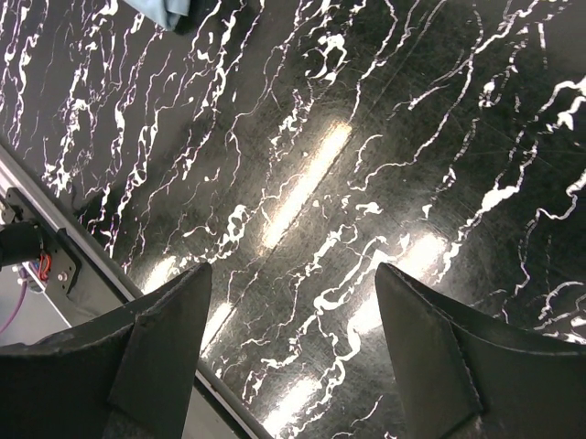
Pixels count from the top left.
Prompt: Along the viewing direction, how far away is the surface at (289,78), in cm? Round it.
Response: About 34 cm.

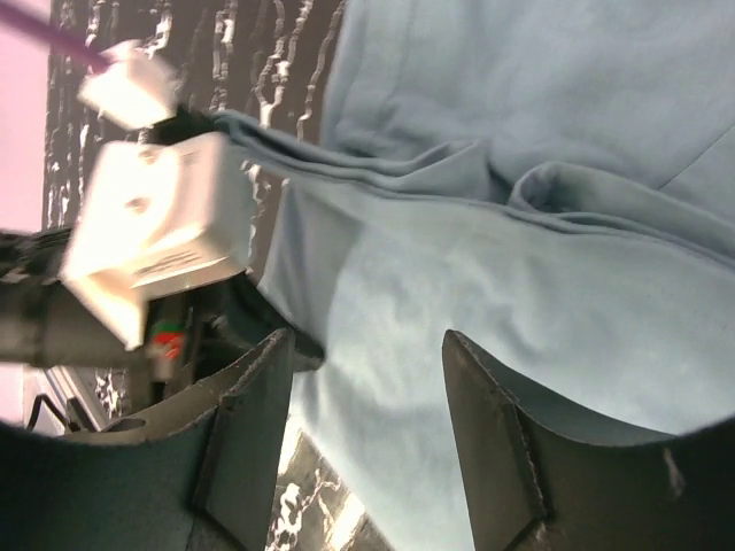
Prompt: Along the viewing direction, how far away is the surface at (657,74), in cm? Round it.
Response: About 16 cm.

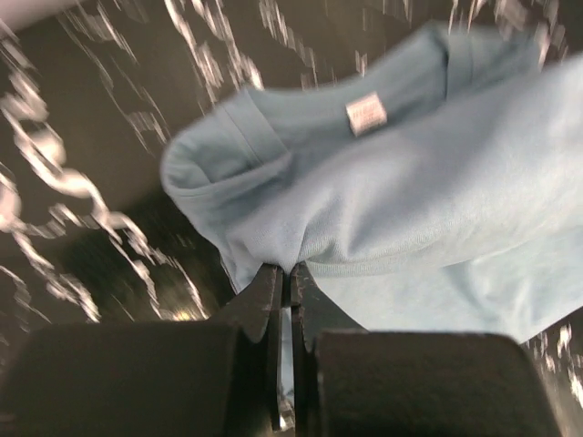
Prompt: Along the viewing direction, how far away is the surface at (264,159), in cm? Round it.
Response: About 24 cm.

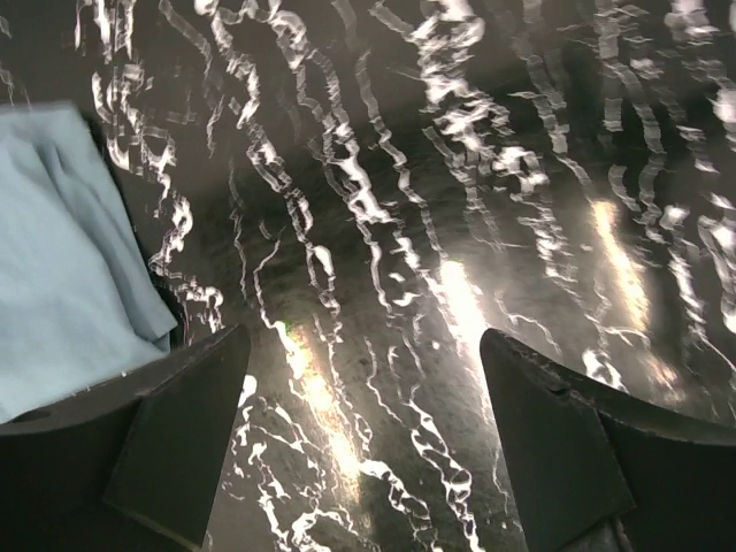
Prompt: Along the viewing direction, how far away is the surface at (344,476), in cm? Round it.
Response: About 40 cm.

